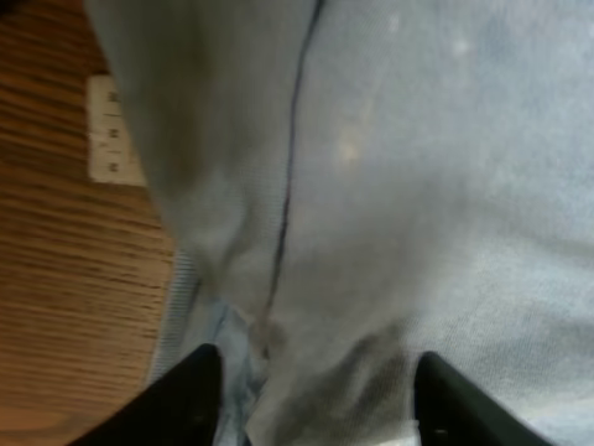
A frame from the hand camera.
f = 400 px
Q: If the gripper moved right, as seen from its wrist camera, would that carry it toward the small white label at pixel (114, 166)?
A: No
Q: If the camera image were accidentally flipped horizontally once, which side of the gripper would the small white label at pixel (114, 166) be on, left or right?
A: Right
